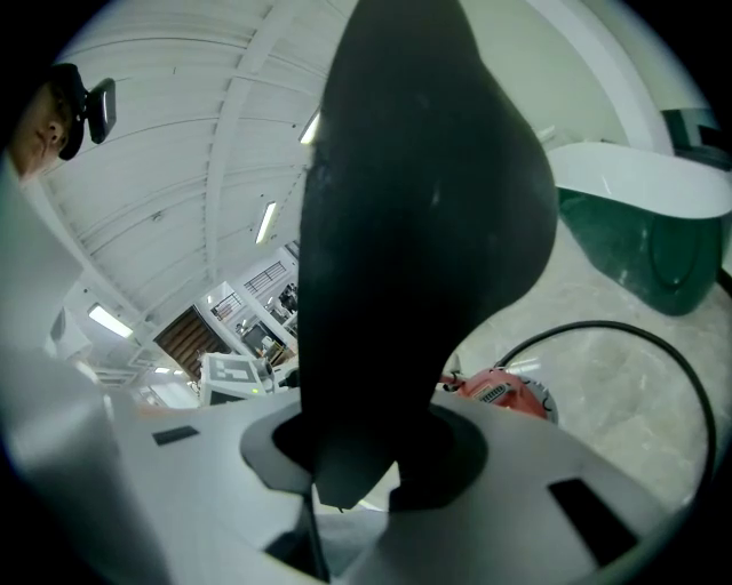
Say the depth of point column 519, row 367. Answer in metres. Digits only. 0.679
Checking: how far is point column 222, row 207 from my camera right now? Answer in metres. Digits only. 2.033
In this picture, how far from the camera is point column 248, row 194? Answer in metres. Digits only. 2.310
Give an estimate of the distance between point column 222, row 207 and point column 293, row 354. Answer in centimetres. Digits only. 335.4
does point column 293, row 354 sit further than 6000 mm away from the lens No.
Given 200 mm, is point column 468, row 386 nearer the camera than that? No.
